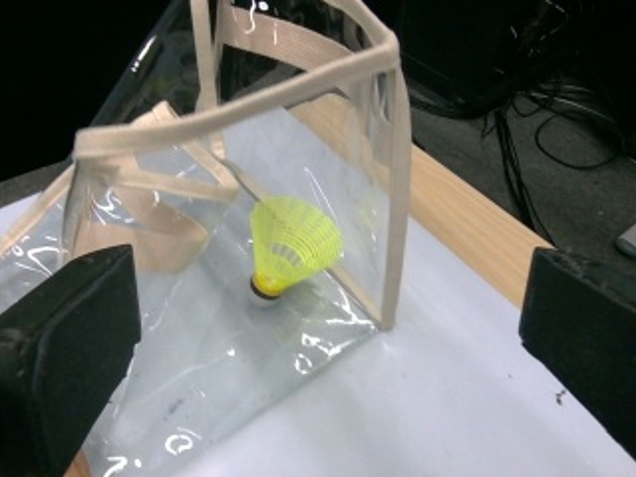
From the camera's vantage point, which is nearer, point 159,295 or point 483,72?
point 159,295

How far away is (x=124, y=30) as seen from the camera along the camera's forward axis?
1.026 meters

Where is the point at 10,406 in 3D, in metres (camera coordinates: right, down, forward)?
(-0.040, 0.022, 0.054)

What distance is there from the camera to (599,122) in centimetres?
158.8

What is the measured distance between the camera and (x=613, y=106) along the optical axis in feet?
5.040

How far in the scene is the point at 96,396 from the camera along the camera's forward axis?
0.070 metres

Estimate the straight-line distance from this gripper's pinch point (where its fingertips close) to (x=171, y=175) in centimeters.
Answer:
18.0

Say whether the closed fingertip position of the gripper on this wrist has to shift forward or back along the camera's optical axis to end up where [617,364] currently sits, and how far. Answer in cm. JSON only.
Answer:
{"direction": "back", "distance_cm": 4.1}

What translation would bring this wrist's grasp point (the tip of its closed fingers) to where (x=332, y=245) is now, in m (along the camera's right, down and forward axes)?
(0.008, -0.001, 0.196)

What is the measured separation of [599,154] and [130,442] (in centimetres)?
166.4

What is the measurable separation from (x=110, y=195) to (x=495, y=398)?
280 mm

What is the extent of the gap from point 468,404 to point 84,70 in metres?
1.112

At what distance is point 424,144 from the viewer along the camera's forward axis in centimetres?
149.5

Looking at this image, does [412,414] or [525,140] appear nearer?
[412,414]

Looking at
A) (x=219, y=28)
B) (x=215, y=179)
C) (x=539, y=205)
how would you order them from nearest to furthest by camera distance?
(x=215, y=179)
(x=219, y=28)
(x=539, y=205)

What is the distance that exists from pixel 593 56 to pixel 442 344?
1693mm

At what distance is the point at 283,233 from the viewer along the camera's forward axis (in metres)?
0.297

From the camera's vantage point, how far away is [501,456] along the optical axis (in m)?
0.274

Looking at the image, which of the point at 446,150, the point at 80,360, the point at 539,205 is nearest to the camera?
the point at 80,360

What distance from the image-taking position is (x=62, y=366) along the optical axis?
6.1cm

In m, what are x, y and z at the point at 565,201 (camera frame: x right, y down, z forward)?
(0.747, -0.112, 1.346)

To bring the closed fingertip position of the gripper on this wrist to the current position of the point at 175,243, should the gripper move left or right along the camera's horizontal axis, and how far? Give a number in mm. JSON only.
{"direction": "left", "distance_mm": 91}

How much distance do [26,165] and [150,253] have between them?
104.8 cm

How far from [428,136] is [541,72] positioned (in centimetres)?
55.2

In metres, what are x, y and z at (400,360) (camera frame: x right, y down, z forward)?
(0.058, 0.087, 0.310)

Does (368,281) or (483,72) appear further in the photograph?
(483,72)

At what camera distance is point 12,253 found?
304 mm
